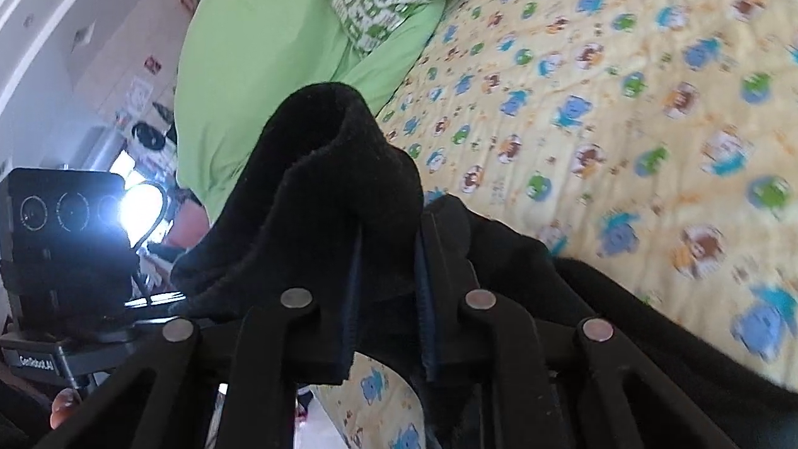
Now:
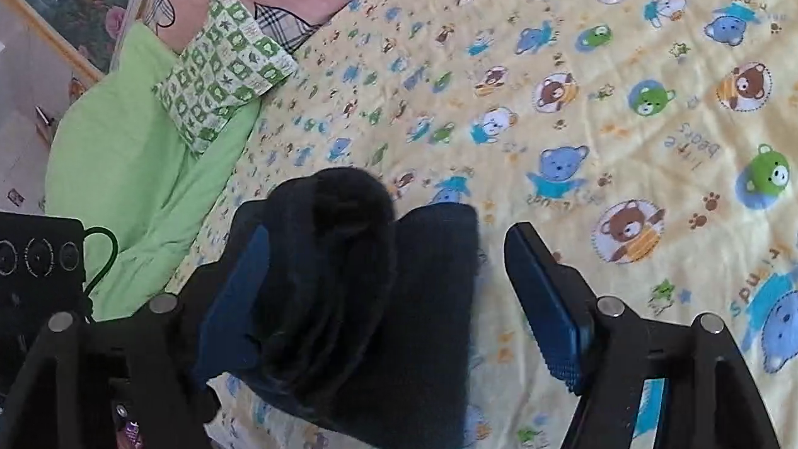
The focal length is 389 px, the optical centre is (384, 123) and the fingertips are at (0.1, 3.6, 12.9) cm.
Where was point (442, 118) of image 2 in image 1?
[765, 160]
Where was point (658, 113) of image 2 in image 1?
out of view
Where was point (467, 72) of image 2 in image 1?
[796, 93]
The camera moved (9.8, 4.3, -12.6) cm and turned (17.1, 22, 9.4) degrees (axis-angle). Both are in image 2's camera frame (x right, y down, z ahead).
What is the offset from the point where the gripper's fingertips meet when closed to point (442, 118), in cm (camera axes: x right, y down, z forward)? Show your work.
Match in image 1: (765, 160)
Lens distortion: too large to triangulate
Depth by eye ≈ 31.5 cm
Right of the camera = (x − centre x) × depth / focal length = (442 − 384) × 31.5 / 389 = 4.7 cm
Down from the camera = (y − centre y) × depth / focal length = (118 − 123) × 31.5 / 389 = -0.4 cm
Offset = (right, down, depth) − fingertips = (4.7, -0.4, 31.5) − (0.1, 3.6, 12.9) = (4.6, -4.0, 18.6) cm
Between the fingers? no
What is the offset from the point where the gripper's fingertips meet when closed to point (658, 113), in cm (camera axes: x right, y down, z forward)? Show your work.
Match in image 1: out of view, so can't triangulate
Depth by eye ≈ 15.8 cm
Right of the camera ≈ 13.6 cm
Down from the camera ≈ -0.5 cm
Offset = (right, down, depth) − fingertips = (13.6, -0.5, 15.8) − (0.1, 3.6, 12.9) = (13.5, -4.1, 2.9) cm
Between the fingers? no
